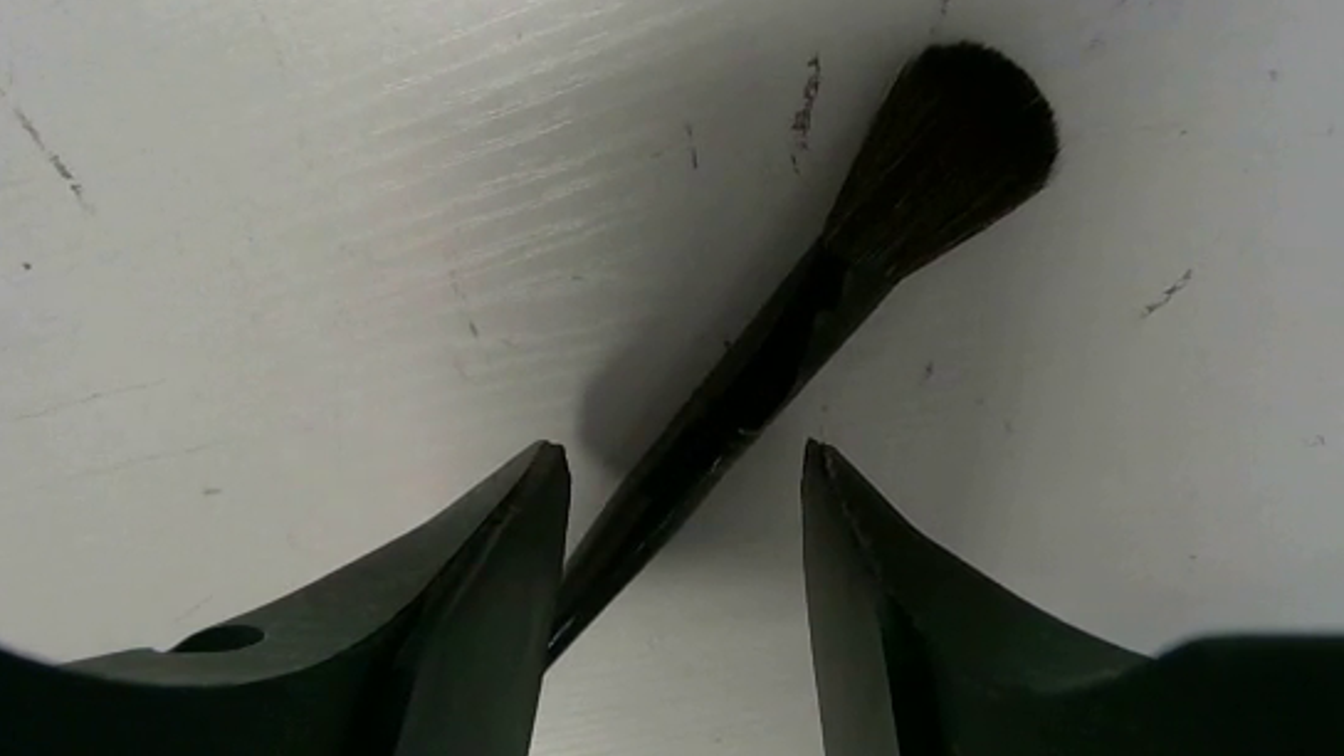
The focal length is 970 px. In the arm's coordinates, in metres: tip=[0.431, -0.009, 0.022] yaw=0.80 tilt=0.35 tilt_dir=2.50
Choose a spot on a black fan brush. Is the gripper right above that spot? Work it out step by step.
Black fan brush: at (962, 142)
Spot straight below the gripper: (686, 447)
Gap right in the picture ≈ 0.037 m
Gap up in the picture ≈ 0.053 m
Picture right, in the arm's axes = (cos(yaw), sin(yaw)) = (cos(0.80), sin(0.80)) = (0.697, 0.717)
Picture up, in the arm's axes = (-sin(yaw), cos(yaw)) = (-0.717, 0.697)
Move = gap right · picture right + gap up · picture up = 0.037 · (0.697, 0.717) + 0.053 · (-0.717, 0.697) = (-0.012, 0.063) m
Target = tip + move = (0.431, -0.009) + (-0.012, 0.063) = (0.419, 0.054) m
Distance to move = √((-0.012)² + 0.063²) = 0.064 m
Lined up (within 0.02 m)? 0.064 ≥ 0.02, so no
